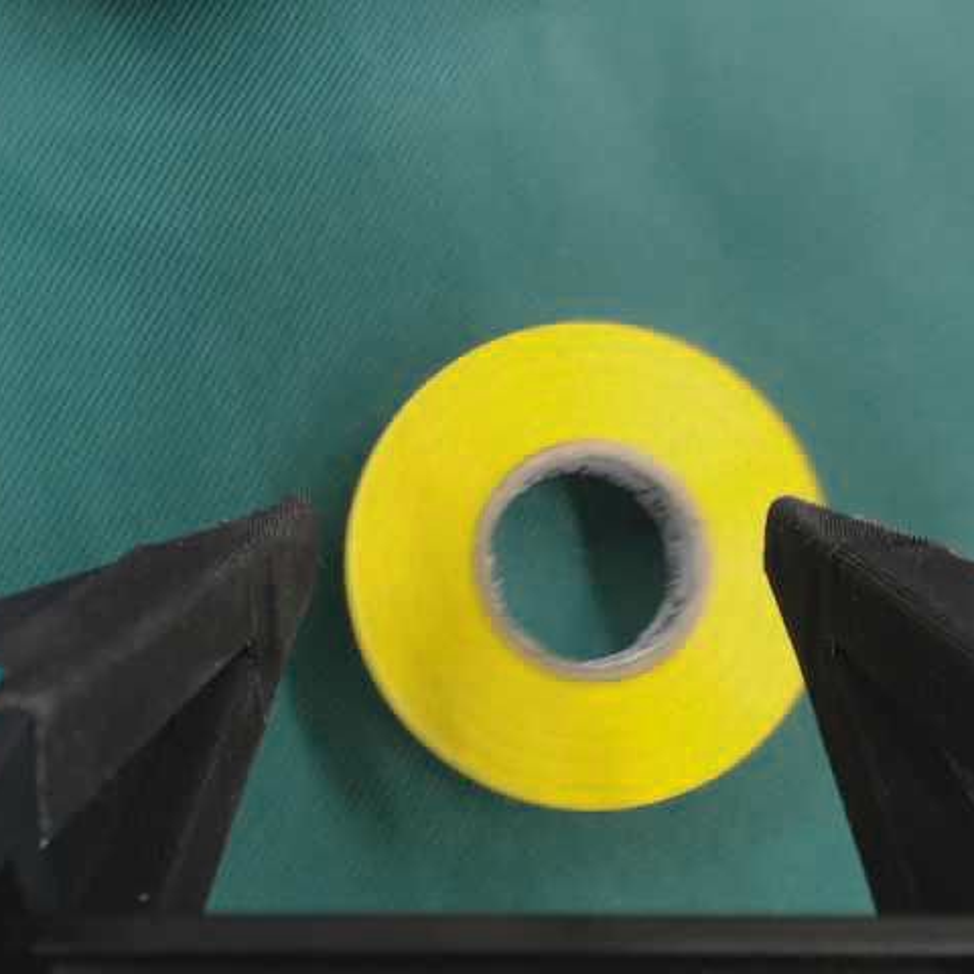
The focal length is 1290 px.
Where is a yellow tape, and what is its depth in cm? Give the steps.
Pixel: (642, 731)
Edge pixels: (557, 807), (598, 324)
Size in the image = sqrt((598 - 557)^2 + (807 - 324)^2) = 485 px
Physical size: about 7.4 cm
Depth = focal length * physical size / size in the image = 1290 * 7.4 / 485 = 19.7 cm
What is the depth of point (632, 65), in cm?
22.9
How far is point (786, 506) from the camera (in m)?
0.16
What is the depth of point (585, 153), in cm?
22.5
